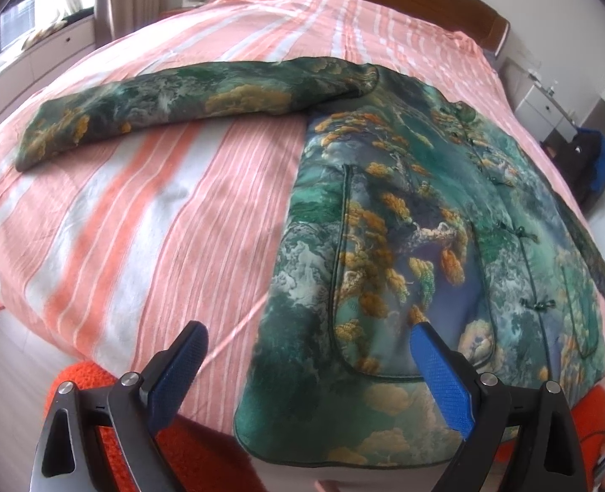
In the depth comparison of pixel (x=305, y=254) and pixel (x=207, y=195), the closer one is pixel (x=305, y=254).
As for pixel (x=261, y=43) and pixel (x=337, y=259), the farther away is pixel (x=261, y=43).
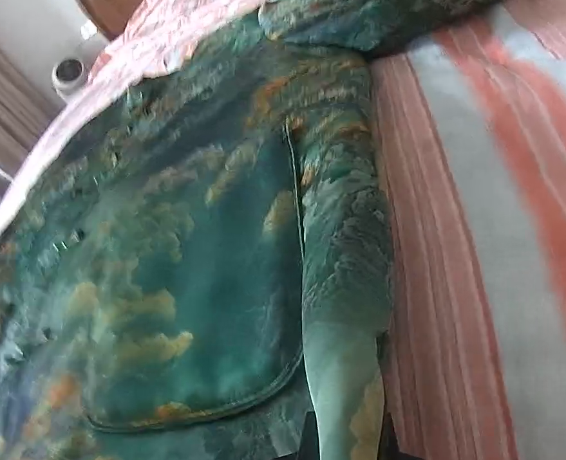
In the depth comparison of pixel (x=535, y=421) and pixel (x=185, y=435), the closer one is pixel (x=535, y=421).
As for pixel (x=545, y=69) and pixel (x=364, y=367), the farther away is pixel (x=545, y=69).
